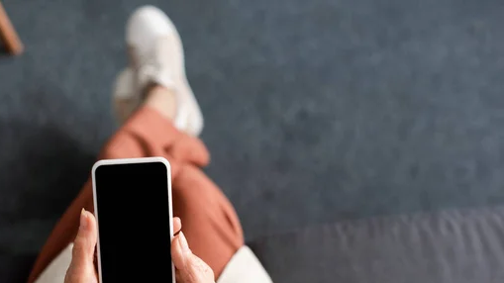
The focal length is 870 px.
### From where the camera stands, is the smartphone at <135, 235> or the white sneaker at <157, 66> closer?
smartphone

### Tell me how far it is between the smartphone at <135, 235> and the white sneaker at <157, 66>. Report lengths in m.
0.603

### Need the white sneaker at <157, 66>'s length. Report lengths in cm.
22.4

